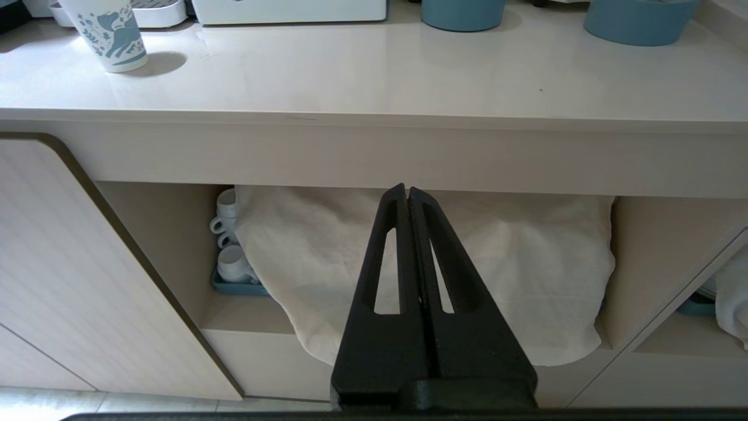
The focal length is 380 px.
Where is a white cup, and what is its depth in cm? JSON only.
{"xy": [235, 269], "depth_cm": 77.2}
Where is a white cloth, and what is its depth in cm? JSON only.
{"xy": [533, 235], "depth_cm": 65.4}
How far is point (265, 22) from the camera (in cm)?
55.9
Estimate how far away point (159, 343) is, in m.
0.779
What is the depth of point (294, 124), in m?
0.394
